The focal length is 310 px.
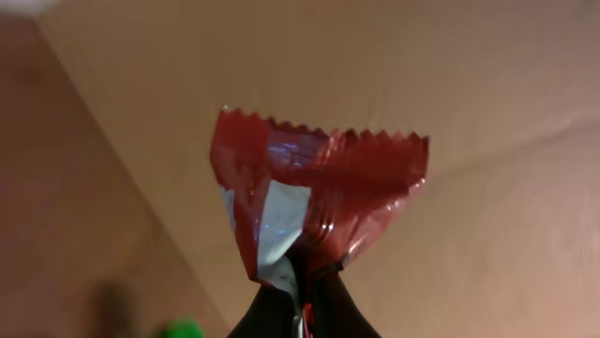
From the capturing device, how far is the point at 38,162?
1.066 ft

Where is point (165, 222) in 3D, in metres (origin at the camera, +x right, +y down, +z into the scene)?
(-0.203, 0.084, 0.468)

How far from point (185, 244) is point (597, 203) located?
0.605 meters

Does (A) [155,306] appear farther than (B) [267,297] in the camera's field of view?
Yes

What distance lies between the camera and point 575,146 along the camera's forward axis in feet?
1.311

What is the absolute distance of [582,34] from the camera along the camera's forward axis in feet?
1.181

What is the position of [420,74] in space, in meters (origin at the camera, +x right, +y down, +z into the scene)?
(0.152, -0.115, 0.375)

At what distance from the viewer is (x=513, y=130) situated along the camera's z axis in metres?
0.402

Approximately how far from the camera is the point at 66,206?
337 millimetres

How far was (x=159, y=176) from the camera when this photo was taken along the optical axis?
437 mm

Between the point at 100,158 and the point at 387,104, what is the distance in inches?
15.34

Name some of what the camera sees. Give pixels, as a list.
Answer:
- red packet (319,188)

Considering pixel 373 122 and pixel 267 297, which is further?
pixel 373 122

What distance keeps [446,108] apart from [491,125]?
68mm

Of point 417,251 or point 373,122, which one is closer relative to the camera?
point 373,122

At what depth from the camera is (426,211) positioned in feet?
1.446

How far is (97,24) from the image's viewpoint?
36.0 centimetres

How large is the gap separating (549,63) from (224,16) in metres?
0.400
